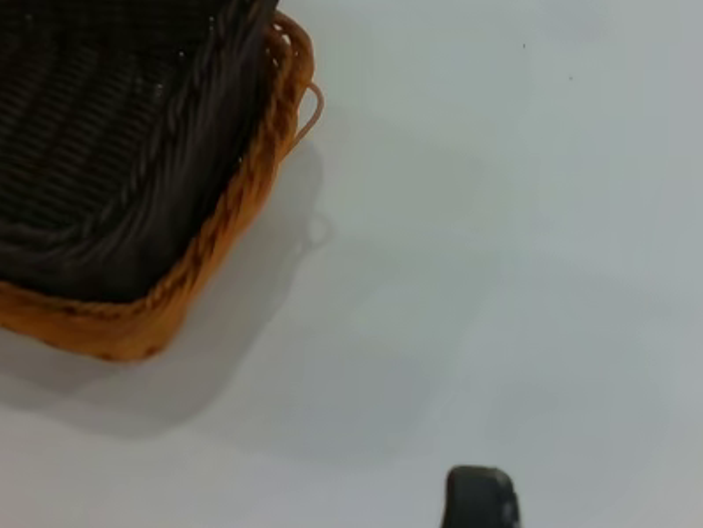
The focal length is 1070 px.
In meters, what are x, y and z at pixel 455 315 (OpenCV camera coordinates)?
(0.053, 0.026, 0.543)

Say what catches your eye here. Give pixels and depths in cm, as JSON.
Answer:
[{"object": "black basket", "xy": [14, 81], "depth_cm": 58.8}, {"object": "brown basket", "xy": [191, 284], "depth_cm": 46.1}]

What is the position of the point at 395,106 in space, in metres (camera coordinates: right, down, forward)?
(0.025, -0.091, 0.617)

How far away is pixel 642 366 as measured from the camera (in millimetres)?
531

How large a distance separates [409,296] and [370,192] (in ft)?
0.22

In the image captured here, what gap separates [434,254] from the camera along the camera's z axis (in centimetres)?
56.3

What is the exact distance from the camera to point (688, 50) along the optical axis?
25.54 inches

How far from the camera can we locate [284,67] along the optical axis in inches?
20.75

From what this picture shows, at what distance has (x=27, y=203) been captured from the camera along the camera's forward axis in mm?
542

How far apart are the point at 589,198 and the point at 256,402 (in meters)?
0.22

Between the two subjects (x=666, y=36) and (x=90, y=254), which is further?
(x=666, y=36)

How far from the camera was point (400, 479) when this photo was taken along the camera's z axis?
19.50 inches

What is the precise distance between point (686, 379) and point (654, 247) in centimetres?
7.8

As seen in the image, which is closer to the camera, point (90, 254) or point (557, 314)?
point (90, 254)

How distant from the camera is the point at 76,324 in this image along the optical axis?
470 millimetres

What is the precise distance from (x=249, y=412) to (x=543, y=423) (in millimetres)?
140

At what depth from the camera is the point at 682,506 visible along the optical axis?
0.11 m
